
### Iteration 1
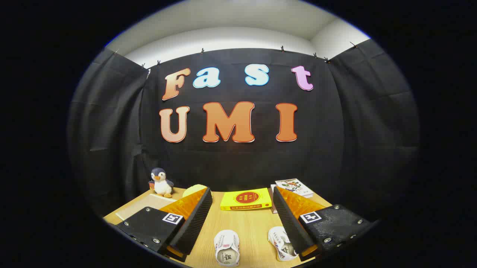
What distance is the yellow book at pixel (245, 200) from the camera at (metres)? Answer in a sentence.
Along the camera's viewing axis, the yellow book at pixel (245, 200) is 0.544 m out.
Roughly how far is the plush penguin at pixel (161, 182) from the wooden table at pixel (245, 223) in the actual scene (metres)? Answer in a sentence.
The plush penguin at pixel (161, 182) and the wooden table at pixel (245, 223) are 0.555 m apart.
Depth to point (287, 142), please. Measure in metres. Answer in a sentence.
In this image, the depth of point (287, 142) is roughly 0.819 m.
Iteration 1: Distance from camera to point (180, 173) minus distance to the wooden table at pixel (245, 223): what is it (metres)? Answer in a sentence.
How much farther point (180, 173) is than the wooden table at pixel (245, 223) from the camera: 0.451 m.

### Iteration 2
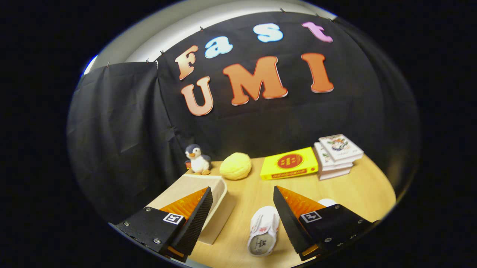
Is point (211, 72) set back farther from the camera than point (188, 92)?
No
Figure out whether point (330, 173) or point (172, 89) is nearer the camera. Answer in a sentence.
Looking at point (172, 89) and point (330, 173), what sits nearer the lens is point (330, 173).

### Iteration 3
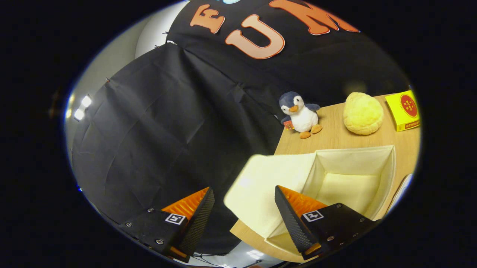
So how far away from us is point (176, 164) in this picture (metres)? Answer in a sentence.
Point (176, 164) lies at roughly 0.691 m from the camera.
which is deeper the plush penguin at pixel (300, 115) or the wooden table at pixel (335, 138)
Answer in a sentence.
Between the plush penguin at pixel (300, 115) and the wooden table at pixel (335, 138), the object deeper in the scene is the plush penguin.

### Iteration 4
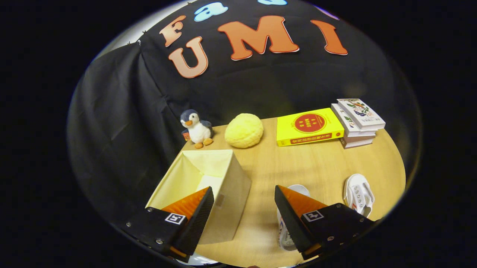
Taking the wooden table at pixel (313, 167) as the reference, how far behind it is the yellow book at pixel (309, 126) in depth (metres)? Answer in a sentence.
Depth-wise, the yellow book at pixel (309, 126) exceeds the wooden table at pixel (313, 167) by 0.080 m.
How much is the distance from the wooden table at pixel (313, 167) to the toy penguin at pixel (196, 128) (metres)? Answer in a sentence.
The straight-line distance between the wooden table at pixel (313, 167) and the toy penguin at pixel (196, 128) is 0.560 m.
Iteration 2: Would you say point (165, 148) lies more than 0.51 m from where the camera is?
Yes
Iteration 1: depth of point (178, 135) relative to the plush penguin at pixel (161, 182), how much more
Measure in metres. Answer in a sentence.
The camera's distance to point (178, 135) is greater than its distance to the plush penguin at pixel (161, 182) by 0.256 m.
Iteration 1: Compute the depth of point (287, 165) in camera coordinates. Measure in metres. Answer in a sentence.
The distance between the lens and point (287, 165) is 0.820 m.
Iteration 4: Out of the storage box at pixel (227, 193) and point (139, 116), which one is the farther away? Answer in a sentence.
Between the storage box at pixel (227, 193) and point (139, 116), the object deeper in the scene is point (139, 116).
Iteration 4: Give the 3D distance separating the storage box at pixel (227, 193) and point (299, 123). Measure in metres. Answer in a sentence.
A straight line from the storage box at pixel (227, 193) to point (299, 123) would be 0.402 m long.
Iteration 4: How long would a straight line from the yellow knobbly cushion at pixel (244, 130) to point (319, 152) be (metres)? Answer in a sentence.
A string stretched from the yellow knobbly cushion at pixel (244, 130) to point (319, 152) would measure 0.298 m.
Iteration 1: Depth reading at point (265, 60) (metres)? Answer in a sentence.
From the lens, point (265, 60) is about 0.789 m away.
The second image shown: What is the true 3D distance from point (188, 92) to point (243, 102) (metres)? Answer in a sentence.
The distance separating point (188, 92) and point (243, 102) is roughly 0.484 m.
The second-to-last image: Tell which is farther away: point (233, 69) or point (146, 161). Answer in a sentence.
Of point (233, 69) and point (146, 161), the more distant from the viewpoint is point (233, 69).
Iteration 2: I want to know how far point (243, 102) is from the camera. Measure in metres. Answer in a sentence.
In camera coordinates, point (243, 102) has a depth of 0.737 m.
